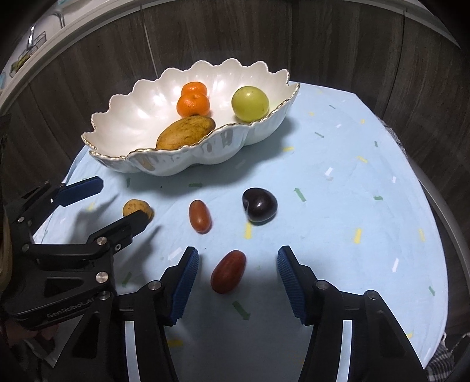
When you look at this picture and think about how far things are from the camera, which would you say is nearer, the dark plum at (260, 208) or the white scalloped bowl at (129, 111)?
Answer:
The closer one is the dark plum.
what depth is pixel (269, 351) at
Answer:
9.0 centimeters.
how far the white scalloped bowl at (129, 111) from the dark plum at (260, 208)
Answer:
About 27.2 centimeters.
What distance separates pixel (320, 177) from the camera?
Answer:
I'd estimate 17.1 centimeters.
How much distance lies between pixel (318, 115) and pixel (303, 122), point to point?
Answer:
They're about 4.2 centimeters apart.
